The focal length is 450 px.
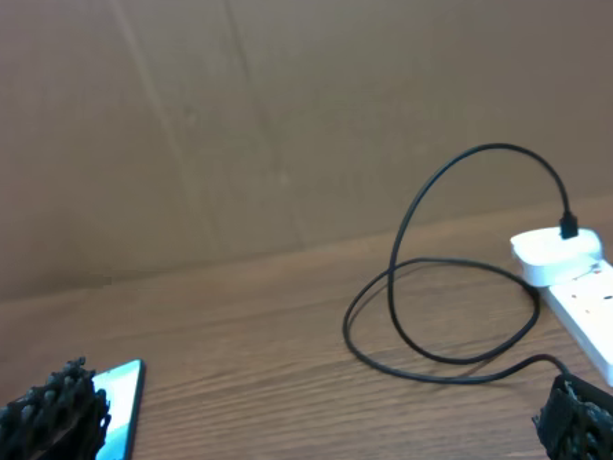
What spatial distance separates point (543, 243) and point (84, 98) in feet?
1.978

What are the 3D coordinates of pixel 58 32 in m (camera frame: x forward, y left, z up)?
(0.597, 0.321, 0.257)

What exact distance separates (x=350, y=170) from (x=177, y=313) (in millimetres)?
300

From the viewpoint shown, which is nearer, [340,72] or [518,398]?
[518,398]

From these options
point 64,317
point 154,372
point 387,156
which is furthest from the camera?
point 64,317

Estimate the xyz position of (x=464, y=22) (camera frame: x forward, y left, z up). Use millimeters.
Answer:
(506, -183, 239)

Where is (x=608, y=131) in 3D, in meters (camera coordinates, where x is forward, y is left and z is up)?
(0.528, -0.372, 0.122)

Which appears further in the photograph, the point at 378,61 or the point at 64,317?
the point at 64,317

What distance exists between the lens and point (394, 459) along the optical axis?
0.307 metres

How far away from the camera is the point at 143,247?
72.8 centimetres

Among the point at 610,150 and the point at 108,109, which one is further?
the point at 108,109

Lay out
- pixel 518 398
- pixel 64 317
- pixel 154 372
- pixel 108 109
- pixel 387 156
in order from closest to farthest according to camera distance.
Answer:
pixel 518 398 < pixel 154 372 < pixel 387 156 < pixel 108 109 < pixel 64 317

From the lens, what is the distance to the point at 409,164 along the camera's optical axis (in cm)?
59.0

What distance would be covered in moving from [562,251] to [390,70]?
0.298 m

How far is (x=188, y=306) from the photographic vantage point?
605 millimetres

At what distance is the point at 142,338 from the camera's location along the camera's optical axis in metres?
0.565

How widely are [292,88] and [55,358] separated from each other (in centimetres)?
45.8

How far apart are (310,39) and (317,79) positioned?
0.047m

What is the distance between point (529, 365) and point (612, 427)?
0.308 meters

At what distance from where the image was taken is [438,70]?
1.752ft

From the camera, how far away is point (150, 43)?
22.91 inches

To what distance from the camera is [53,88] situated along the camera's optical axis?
2.081 ft

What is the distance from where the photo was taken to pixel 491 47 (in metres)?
0.512
